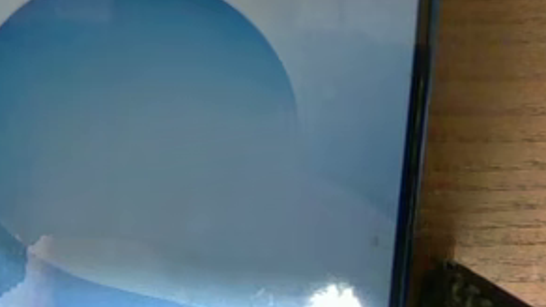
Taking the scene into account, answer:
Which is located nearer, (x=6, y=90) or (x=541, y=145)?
(x=6, y=90)

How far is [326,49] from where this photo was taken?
3.12 inches

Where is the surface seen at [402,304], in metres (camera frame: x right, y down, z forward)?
(0.019, 0.022, 0.099)

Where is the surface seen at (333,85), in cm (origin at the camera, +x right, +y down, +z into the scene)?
(0.8, -0.9, 8.1)

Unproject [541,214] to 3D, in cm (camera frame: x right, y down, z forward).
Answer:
(4.0, 0.9, 10.2)

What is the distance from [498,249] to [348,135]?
0.04 metres

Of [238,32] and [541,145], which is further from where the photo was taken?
[541,145]

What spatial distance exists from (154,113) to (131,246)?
2.0 cm

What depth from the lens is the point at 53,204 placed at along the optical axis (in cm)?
8.2

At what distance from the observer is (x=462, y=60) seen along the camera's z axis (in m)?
0.09

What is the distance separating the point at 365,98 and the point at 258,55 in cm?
1.5

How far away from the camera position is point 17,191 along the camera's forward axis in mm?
81

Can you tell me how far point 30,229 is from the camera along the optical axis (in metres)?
0.08

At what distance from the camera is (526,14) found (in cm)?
8.8

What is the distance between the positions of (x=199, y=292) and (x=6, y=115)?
1.48 inches

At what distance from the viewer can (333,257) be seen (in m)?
0.09

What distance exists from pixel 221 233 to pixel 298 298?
0.02 metres

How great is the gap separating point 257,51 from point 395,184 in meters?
0.03

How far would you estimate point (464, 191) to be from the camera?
98mm

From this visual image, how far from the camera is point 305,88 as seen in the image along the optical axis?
8.1 centimetres
